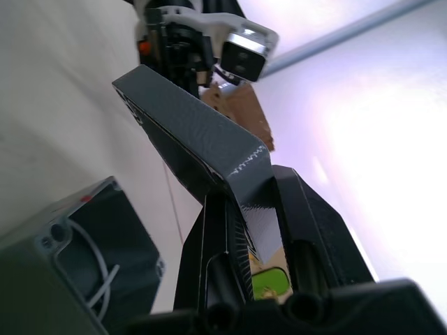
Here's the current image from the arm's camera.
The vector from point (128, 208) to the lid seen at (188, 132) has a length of 12.6 cm.
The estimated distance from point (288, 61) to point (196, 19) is 71.7 cm.
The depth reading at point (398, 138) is 78.0 cm.
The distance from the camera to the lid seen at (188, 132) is 7.7 cm.
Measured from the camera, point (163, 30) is 19.0 cm away.
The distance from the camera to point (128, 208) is 18.4 cm.
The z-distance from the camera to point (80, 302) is 10.6 cm.
